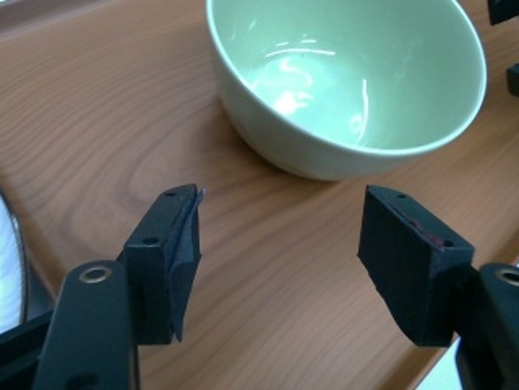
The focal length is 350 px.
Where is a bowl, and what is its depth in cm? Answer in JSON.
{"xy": [351, 77], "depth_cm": 20.3}
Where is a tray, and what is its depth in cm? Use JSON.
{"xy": [68, 83], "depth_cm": 18.2}
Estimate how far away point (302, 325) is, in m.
0.158
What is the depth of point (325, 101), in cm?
20.0
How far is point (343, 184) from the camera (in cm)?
19.0
